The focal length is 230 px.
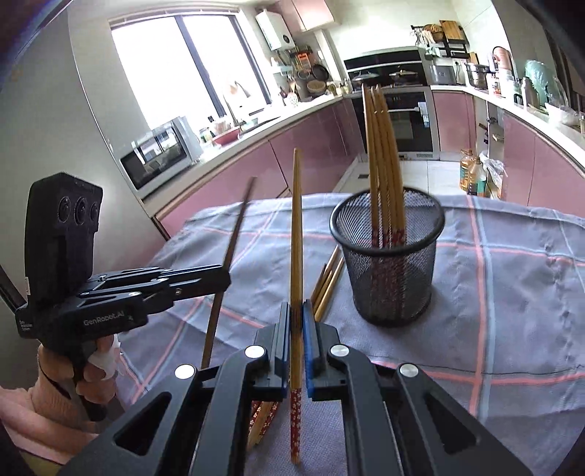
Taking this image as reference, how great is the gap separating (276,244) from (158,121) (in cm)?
145.3

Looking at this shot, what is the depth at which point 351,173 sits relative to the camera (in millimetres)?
2112

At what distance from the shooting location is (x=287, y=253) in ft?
1.016

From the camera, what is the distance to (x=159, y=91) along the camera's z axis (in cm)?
104.0

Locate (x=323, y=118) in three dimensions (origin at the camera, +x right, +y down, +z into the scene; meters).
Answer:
(0.248, -1.108, 1.589)

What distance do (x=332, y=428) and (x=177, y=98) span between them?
1.855 meters

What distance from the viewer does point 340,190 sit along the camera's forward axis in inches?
75.05

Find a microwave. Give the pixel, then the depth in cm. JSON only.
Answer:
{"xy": [161, 154], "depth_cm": 76.9}

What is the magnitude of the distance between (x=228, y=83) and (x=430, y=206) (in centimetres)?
163.9

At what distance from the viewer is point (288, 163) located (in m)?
1.239

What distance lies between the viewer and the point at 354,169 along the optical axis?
216.3cm

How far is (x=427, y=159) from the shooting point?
186.4 cm

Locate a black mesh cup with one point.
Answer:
(391, 256)

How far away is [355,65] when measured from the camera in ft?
5.870

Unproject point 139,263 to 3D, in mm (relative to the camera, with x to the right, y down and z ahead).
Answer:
(-449, 30, 541)

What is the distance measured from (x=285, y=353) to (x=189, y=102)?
1839mm

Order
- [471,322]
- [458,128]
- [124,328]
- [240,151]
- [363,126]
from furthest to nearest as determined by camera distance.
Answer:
[363,126], [458,128], [240,151], [471,322], [124,328]

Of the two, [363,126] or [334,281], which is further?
[363,126]

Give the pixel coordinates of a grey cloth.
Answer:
(512, 293)

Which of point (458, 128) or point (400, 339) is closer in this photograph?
point (400, 339)
